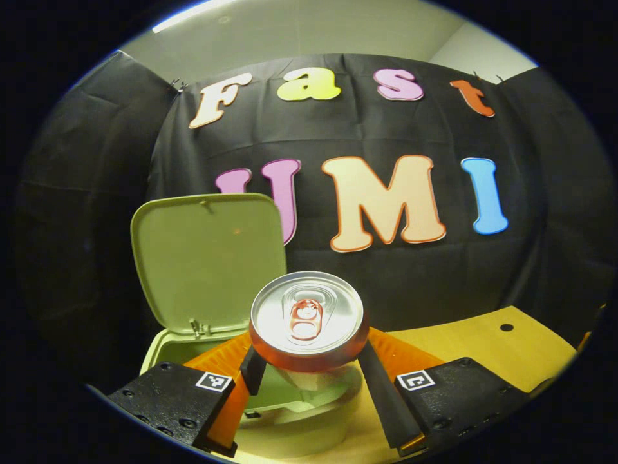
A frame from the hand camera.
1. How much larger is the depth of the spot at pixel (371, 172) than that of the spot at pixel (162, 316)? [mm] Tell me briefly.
It's 340 millimeters deeper.
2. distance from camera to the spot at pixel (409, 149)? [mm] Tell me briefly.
It's roughly 517 millimeters from the lens.
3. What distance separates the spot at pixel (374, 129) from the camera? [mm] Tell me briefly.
537 millimeters or so.
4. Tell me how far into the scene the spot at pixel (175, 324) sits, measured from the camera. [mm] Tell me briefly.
I'd say 201 millimeters.
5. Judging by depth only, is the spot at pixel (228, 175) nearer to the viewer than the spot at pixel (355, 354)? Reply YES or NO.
NO
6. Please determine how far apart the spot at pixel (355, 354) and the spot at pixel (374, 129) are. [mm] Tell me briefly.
The distance is about 646 millimeters.
